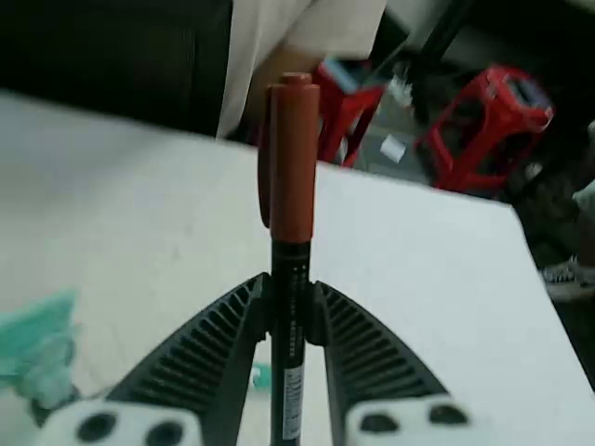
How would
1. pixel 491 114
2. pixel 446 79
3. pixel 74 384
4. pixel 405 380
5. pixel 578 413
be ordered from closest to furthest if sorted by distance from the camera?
pixel 405 380
pixel 74 384
pixel 578 413
pixel 491 114
pixel 446 79

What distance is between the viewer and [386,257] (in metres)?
0.458

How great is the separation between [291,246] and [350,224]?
0.348 m

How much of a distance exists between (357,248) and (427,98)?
5.431 feet

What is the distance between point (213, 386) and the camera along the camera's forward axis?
0.284 feet

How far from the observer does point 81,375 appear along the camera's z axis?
306 millimetres

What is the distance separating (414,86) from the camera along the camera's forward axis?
191.6 centimetres

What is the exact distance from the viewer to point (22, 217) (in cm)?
34.5

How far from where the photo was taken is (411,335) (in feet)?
1.378

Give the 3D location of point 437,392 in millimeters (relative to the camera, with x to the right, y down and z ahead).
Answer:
(27, 35, 88)

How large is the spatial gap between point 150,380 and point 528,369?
464 mm

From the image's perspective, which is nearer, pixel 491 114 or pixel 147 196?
pixel 147 196

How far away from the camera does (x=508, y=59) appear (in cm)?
186.7

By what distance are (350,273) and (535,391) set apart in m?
0.227

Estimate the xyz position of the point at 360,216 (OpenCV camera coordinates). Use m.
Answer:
(0.060, -0.007, 0.475)

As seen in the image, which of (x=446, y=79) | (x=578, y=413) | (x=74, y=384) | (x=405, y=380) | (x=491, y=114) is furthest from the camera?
(x=446, y=79)

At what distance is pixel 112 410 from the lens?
77mm

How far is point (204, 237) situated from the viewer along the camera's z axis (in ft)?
1.278

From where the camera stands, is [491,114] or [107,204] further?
[491,114]

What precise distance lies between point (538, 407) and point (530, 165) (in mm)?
1628

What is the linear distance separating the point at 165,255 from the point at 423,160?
58.51 inches

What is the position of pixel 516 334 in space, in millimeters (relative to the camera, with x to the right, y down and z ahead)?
(230, 123, 464)
